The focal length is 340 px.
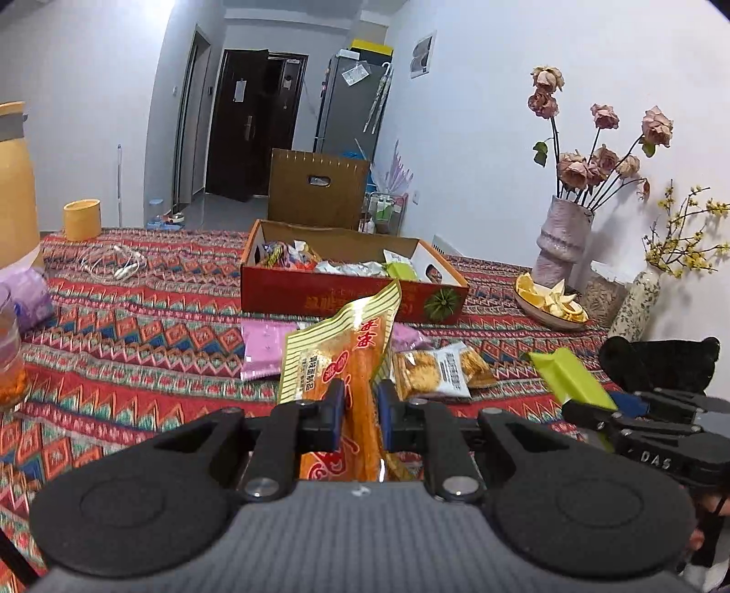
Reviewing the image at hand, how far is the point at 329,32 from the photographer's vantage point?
11.719 feet

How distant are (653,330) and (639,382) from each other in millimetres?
306

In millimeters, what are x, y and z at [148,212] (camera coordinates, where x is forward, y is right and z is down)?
(2460, -1855, -793)

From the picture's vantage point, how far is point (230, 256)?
1.991 ft

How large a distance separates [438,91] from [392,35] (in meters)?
1.688

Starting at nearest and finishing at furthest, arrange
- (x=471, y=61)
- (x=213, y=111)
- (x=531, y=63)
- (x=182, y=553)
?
(x=182, y=553)
(x=531, y=63)
(x=471, y=61)
(x=213, y=111)

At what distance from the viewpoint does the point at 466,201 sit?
1.495m

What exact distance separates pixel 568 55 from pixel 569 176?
0.646m

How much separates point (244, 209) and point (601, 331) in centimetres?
386.8

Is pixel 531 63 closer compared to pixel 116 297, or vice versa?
pixel 116 297

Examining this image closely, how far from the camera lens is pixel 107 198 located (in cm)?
218.6

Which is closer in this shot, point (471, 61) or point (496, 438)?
point (496, 438)

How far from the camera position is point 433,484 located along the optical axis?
0.060 metres

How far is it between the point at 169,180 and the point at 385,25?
284.6 centimetres

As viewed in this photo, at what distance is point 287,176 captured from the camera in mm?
1240

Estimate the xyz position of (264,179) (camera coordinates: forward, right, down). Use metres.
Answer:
(4.289, -1.333, -1.682)

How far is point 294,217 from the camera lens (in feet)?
4.240

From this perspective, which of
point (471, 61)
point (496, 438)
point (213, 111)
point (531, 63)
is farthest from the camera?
point (213, 111)

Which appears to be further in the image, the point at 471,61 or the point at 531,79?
the point at 471,61

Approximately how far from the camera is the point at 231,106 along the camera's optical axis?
369.4 centimetres

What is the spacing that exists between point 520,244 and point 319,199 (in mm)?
782

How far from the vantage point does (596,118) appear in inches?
19.21

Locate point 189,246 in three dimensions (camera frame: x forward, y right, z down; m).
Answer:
(0.608, -0.344, -0.114)
